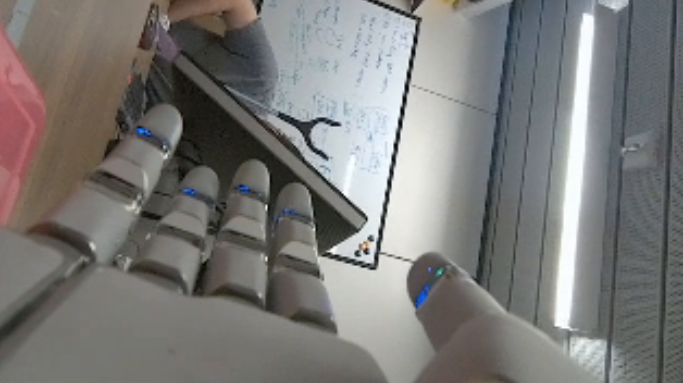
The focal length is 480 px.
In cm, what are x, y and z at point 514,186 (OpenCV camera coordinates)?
(87.0, -2.7, 245.0)

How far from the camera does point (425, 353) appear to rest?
7.930ft

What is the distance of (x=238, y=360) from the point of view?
0.216ft

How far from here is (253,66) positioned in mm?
1549

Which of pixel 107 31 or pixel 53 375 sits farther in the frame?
pixel 107 31

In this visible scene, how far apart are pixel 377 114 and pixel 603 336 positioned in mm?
1244

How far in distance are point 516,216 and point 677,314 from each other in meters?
0.914

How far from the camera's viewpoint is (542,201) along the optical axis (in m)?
2.224

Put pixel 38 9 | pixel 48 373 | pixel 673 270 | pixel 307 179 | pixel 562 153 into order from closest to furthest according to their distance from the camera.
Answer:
pixel 48 373
pixel 38 9
pixel 307 179
pixel 673 270
pixel 562 153

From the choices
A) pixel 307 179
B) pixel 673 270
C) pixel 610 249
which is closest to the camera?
pixel 307 179

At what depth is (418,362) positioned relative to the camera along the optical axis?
2403 millimetres

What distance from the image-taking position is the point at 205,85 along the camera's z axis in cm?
71.1

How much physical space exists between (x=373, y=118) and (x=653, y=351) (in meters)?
1.360

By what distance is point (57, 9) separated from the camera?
0.311 m

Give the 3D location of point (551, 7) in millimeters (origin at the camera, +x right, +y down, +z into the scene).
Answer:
(1088, -885, 2515)

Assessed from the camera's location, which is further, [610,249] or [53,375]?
[610,249]

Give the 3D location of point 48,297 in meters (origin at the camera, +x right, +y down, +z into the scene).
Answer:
(-0.040, 0.013, 0.065)

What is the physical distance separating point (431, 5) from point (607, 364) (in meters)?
1.881

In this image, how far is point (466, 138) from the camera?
104.60 inches

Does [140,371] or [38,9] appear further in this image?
[38,9]

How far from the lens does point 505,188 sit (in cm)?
251.0

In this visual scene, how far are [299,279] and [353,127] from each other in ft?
7.043

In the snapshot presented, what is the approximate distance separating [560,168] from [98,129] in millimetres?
2080
